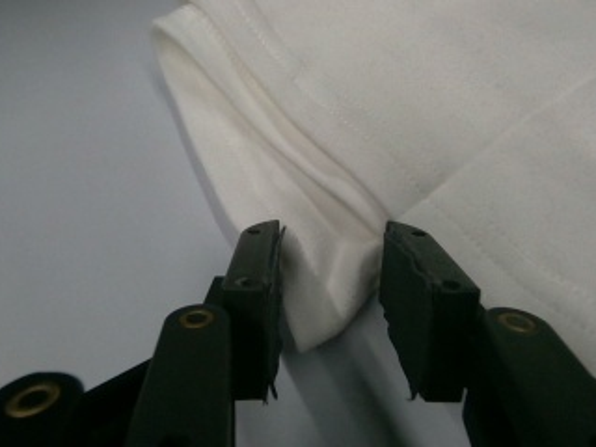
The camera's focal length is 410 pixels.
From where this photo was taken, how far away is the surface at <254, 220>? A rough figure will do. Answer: About 10cm.
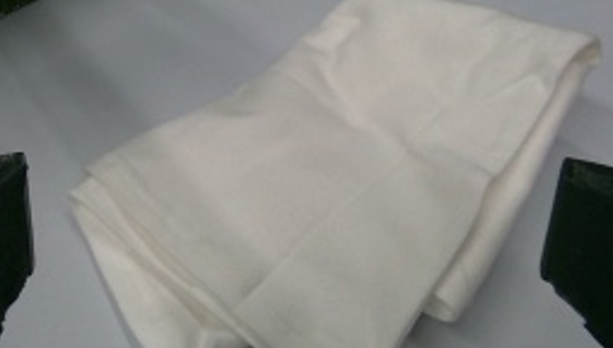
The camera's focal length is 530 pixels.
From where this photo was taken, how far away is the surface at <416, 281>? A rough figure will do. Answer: About 20cm.
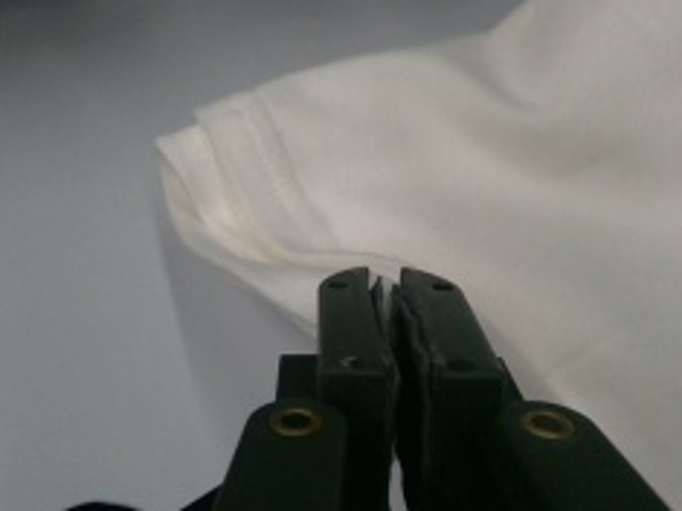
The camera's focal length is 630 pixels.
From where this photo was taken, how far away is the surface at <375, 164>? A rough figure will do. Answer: About 16cm.
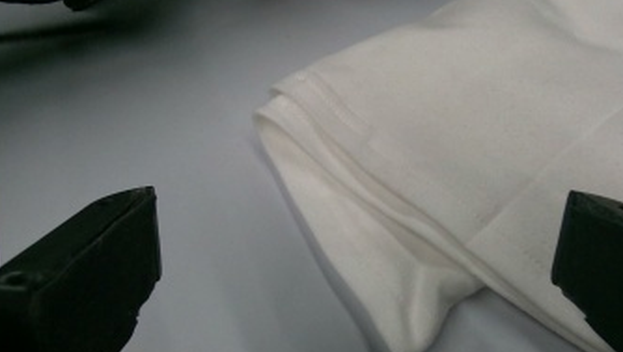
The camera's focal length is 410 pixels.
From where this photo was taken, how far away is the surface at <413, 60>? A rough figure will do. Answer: About 17cm.
